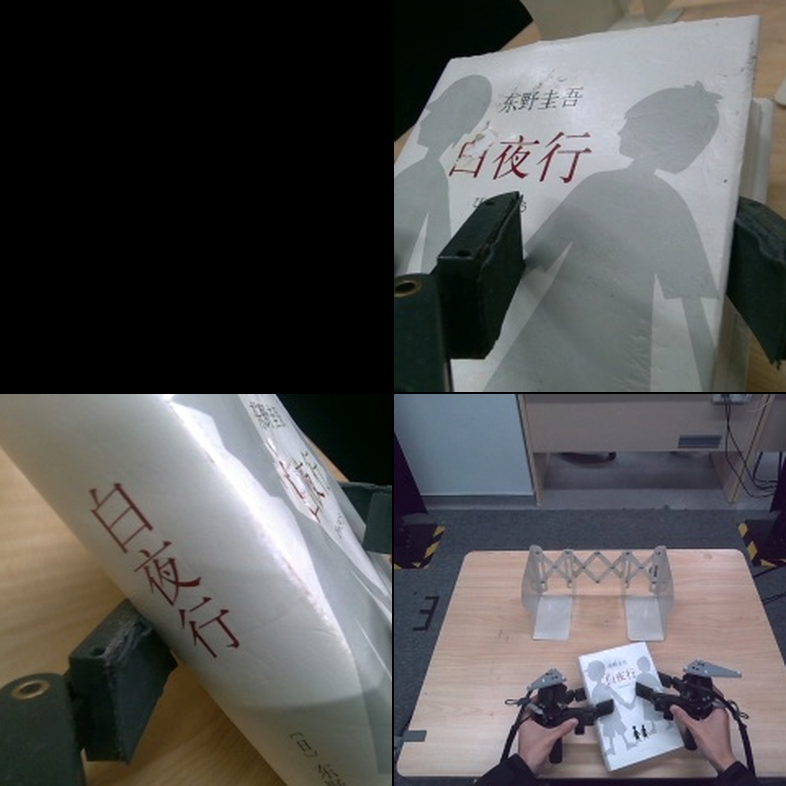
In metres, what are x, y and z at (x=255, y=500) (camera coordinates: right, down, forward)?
(0.012, -0.018, 0.069)

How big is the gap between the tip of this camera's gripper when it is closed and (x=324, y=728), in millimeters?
42

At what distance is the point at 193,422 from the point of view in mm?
66

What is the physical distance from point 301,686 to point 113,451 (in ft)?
0.194

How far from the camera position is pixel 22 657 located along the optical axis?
0.405 feet

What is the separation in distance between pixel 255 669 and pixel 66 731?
37 mm

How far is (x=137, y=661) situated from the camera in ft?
0.251

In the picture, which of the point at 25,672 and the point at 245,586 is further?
the point at 25,672

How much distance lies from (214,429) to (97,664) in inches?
1.97

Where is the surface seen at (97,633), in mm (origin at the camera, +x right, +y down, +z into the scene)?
(-19, 9, 75)

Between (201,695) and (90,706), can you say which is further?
(201,695)

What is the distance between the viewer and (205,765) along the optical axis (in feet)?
0.433

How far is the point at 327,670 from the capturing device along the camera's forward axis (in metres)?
0.071

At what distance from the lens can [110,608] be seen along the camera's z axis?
0.153 metres

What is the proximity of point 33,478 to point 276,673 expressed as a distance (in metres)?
0.064

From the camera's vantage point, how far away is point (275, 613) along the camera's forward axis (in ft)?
0.231

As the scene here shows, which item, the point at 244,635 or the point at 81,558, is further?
the point at 81,558

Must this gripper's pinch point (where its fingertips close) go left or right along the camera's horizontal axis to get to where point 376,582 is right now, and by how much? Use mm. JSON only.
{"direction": "right", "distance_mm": 39}

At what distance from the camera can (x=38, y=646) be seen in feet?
0.419

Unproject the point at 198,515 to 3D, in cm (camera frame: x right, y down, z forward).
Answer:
(0.1, -1.4, 6.8)

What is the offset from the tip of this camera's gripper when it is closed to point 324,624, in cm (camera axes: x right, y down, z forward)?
(0.0, 0.0, -4.0)

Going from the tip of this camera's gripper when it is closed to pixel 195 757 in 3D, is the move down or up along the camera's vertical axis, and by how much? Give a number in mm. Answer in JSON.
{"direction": "down", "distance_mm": 54}

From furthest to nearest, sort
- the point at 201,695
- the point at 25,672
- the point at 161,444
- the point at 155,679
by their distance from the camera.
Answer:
the point at 201,695 → the point at 25,672 → the point at 155,679 → the point at 161,444

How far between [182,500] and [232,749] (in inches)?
4.34

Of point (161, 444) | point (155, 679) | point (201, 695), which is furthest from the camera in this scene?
point (201, 695)

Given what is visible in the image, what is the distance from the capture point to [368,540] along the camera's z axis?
0.433 feet

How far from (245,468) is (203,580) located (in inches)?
0.98
